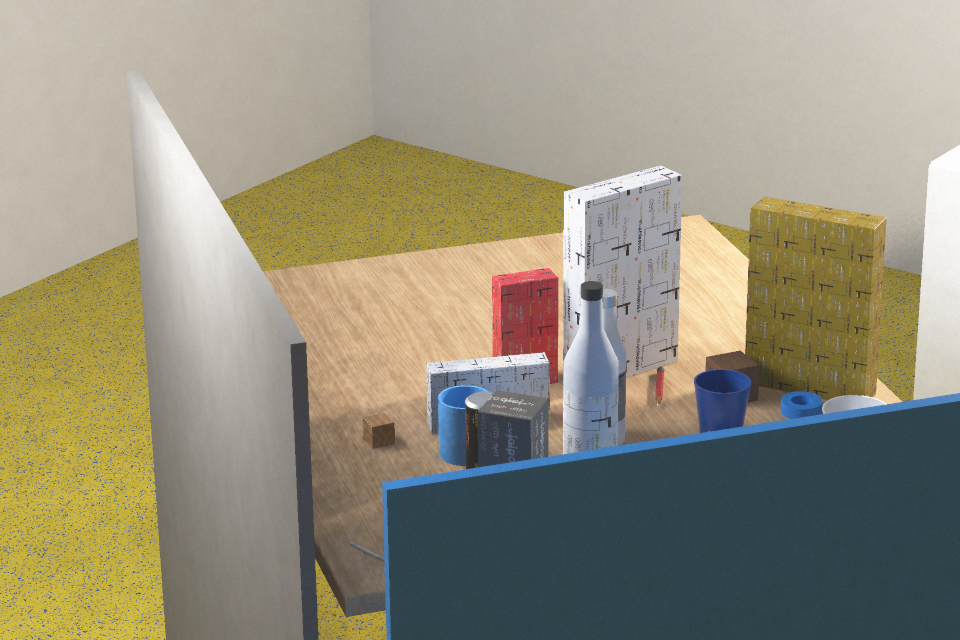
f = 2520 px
Who is nearer to the camera, the spot at <580, 178> or the box at <628, 260>?
The box at <628, 260>
How far away from the viewer does the cube at <378, 430> sit? Use centimetres. Roughly is fine. Don't use digits.
Three hundred sixty-four centimetres
Tell me the distance between the camera and the pencil at <659, 385>. Use centimetres. Roughly is fine. Don't use digits.
Three hundred eighty-one centimetres
Of the spot at <709, 359> and the spot at <618, 487>, which is a longer way from the camera?
The spot at <709, 359>
Tell me how far into the scene the spot at <769, 297> sits, measured from the camera. Use centimetres. Roughly is fine. Don't use digits.
Three hundred seventy-six centimetres
How far from the camera would you say the spot at <98, 634> is? Use centimetres. Roughly is fine. Don't use digits.
Four hundred fifty-seven centimetres
Quick one: depth of the spot at <785, 261>? Use centimetres. Roughly is fine. Don't use digits.
Three hundred seventy-two centimetres
What's the range from the camera to the spot at <292, 28>? Use centimetres. Roughly is fine. Don't use digits.
Six hundred sixty centimetres
